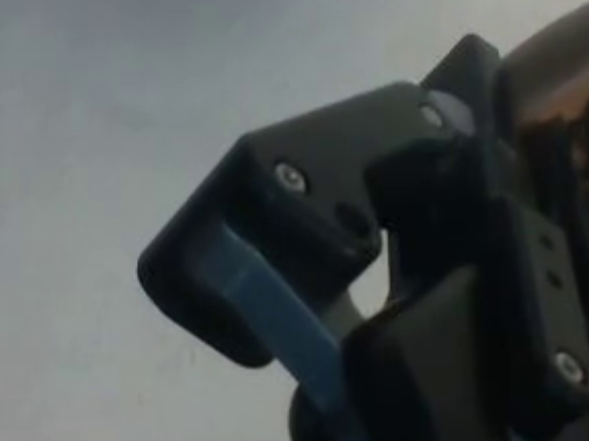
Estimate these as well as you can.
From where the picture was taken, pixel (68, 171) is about 17 inches away.
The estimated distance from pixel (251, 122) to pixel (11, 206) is 3 inches.
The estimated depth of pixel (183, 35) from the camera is 16 inches.
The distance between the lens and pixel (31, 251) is 17 inches.
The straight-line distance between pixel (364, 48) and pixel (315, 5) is 1 inch.
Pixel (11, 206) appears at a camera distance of 17 inches.
